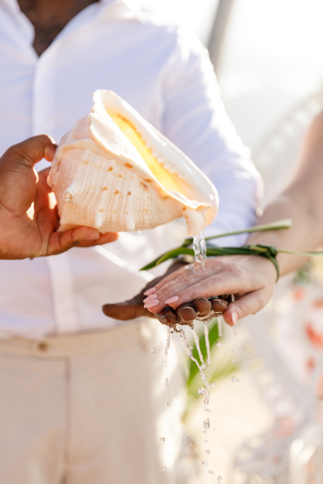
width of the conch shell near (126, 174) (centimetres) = 14
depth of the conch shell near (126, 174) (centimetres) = 70
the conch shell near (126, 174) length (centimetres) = 20
